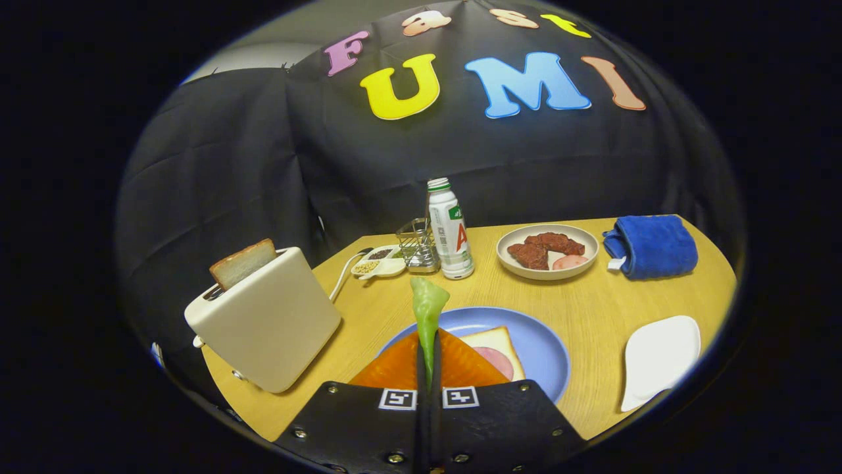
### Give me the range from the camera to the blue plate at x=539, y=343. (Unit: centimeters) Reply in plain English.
Looking through the camera, the blue plate at x=539, y=343 is about 19.9 cm away.

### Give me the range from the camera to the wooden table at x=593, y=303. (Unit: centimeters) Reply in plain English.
Looking through the camera, the wooden table at x=593, y=303 is about 24.2 cm away.

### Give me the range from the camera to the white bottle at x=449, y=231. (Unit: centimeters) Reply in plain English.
Looking through the camera, the white bottle at x=449, y=231 is about 37.4 cm away.

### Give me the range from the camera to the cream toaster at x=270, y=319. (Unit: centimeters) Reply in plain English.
Looking through the camera, the cream toaster at x=270, y=319 is about 19.9 cm away.

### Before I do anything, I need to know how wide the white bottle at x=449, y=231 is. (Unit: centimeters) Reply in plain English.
A grasp on the white bottle at x=449, y=231 requires a jaw opening of about 5.9 cm.

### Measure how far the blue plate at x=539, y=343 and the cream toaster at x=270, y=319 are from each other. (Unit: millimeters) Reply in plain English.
The distance separating the blue plate at x=539, y=343 and the cream toaster at x=270, y=319 is roughly 322 mm.

